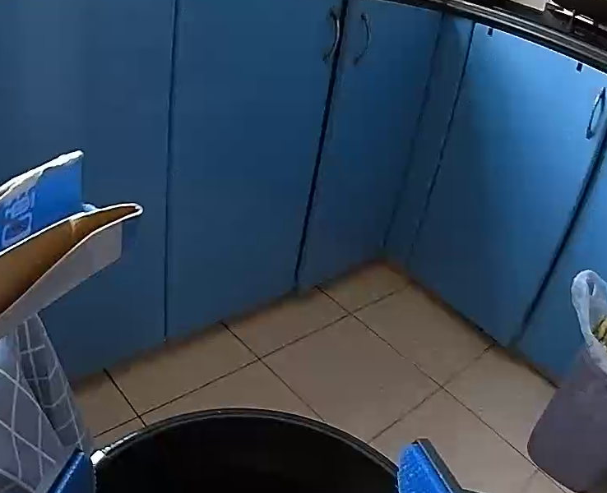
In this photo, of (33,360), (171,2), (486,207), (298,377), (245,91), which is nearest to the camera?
(33,360)

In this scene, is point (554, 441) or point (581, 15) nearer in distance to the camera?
point (554, 441)

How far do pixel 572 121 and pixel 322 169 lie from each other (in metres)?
0.556

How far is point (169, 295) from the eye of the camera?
0.936 metres

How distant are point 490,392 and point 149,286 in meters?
0.804

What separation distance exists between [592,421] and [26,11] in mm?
1127

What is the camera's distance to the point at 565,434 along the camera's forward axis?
0.877 metres

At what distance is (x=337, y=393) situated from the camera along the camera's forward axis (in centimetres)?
101.9

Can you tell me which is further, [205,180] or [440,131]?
[440,131]

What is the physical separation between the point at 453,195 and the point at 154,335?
782 mm

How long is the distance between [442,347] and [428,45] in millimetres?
729

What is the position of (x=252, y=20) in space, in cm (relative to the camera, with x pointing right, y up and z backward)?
(-7.4, 37.0, -76.5)

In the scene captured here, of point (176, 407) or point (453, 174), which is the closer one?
point (176, 407)

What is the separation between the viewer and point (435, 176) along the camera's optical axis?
1.248 m

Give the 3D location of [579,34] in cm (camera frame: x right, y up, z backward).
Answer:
(71.4, 56.1, -108.0)

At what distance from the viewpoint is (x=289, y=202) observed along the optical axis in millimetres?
1051

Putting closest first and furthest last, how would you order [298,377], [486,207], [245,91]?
[245,91] < [298,377] < [486,207]

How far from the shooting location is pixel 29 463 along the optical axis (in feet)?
0.657

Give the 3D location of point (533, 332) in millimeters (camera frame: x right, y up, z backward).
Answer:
(571, -193, -1144)

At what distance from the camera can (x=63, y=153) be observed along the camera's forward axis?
64.8cm

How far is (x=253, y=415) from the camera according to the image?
0.280 m

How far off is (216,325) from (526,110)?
33.51 inches

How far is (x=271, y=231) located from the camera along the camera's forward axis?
1055 mm
